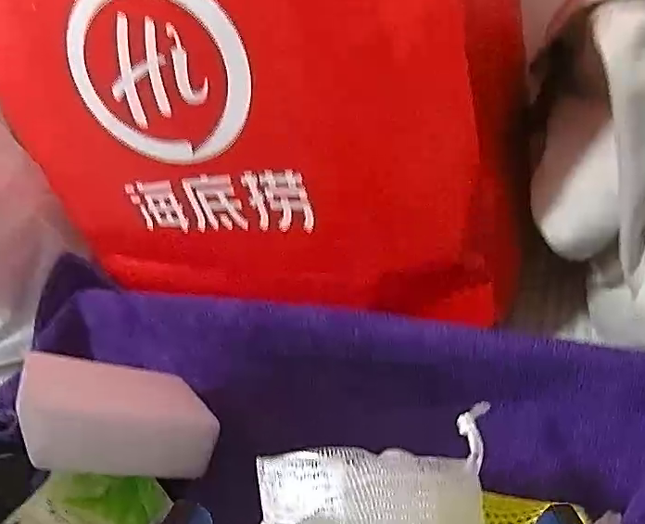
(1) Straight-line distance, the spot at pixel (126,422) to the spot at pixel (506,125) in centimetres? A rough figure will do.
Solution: Estimated: 19 cm.
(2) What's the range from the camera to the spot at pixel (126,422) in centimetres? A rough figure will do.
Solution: The camera is 21 cm from the spot at pixel (126,422).
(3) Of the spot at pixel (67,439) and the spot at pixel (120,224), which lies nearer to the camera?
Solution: The spot at pixel (67,439) is in front.
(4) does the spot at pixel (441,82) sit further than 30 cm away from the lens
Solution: No
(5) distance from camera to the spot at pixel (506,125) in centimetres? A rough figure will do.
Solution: It's roughly 21 cm from the lens.
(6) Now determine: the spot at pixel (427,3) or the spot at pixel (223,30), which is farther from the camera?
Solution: The spot at pixel (223,30), I'd say.
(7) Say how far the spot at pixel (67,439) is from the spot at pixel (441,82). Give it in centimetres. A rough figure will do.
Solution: It's about 18 cm.
